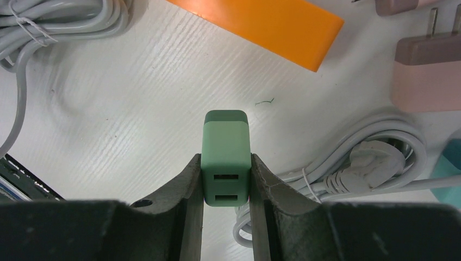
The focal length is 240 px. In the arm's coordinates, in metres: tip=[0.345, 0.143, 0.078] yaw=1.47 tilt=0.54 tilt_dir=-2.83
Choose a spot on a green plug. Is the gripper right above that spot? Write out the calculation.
Green plug: at (226, 152)
Going straight down, the gripper lands at: (226, 157)
Gap right in the image ~ 0.006 m
Gap up in the image ~ 0.019 m
Image right, in the arm's axes = (cos(yaw), sin(yaw)) = (cos(1.47), sin(1.47)) = (0.101, 0.995)
Image up, in the arm's axes = (-sin(yaw), cos(yaw)) = (-0.995, 0.101)
Move = gap right * image right + gap up * image up = 0.006 * (0.101, 0.995) + 0.019 * (-0.995, 0.101) = (-0.018, 0.008) m
New position = tip + move = (0.345, 0.143) + (-0.018, 0.008) = (0.327, 0.151) m
Length of the move = sqrt((-0.018)**2 + 0.008**2) = 0.01970 m
Lined up (within 0.02 m)? 0.01970 < 0.02, so yes
